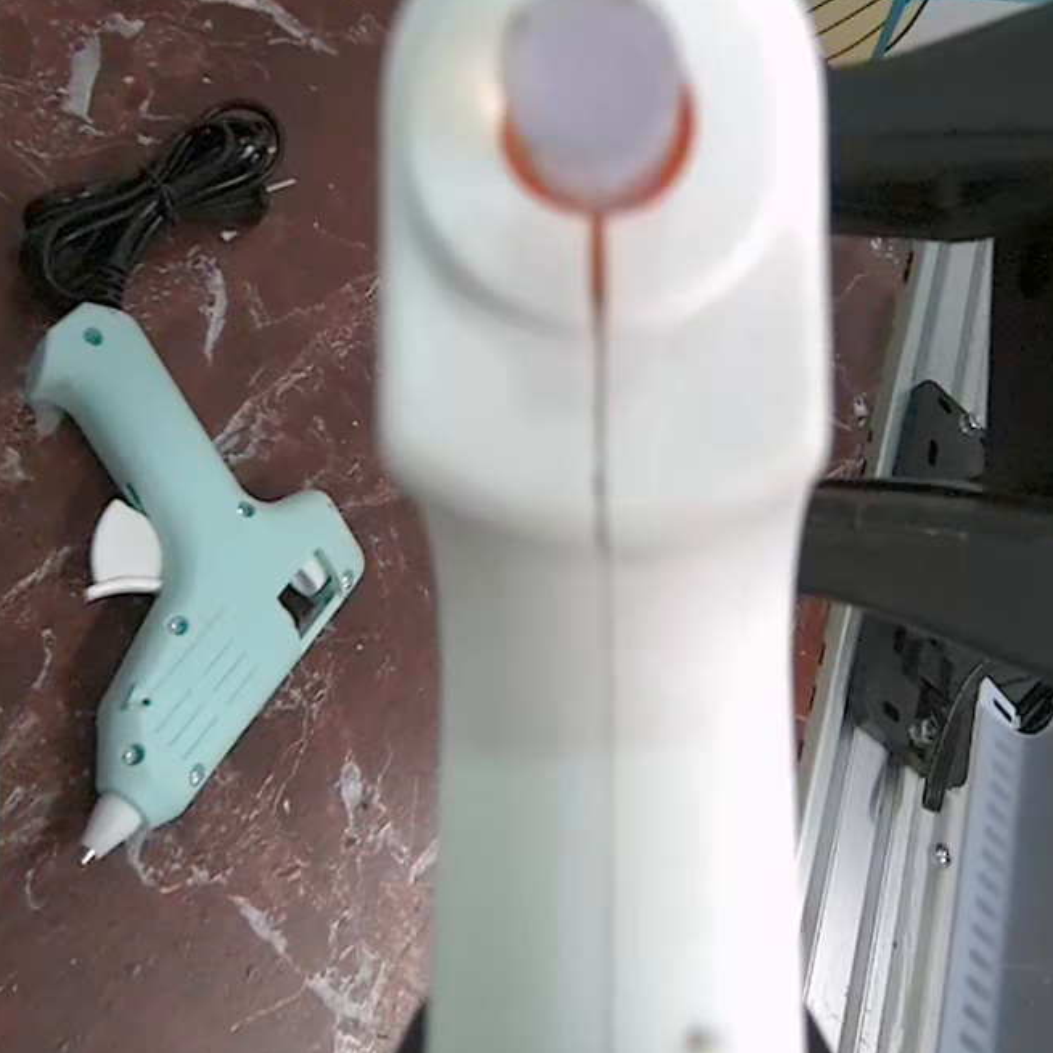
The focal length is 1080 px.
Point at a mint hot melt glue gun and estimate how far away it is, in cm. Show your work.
Position in the image: (249, 568)
Opposite edges: (93, 582), (356, 549)
Span in the image = √((356 − 93)² + (582 − 549)²) = 265 px
Physical span ≈ 7.6 cm
Depth = focal length × physical span / span in the image = 1080 × 7.6 / 265 = 31.0 cm
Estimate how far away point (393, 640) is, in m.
0.367
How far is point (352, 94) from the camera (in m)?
0.437
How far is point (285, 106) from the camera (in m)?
0.417
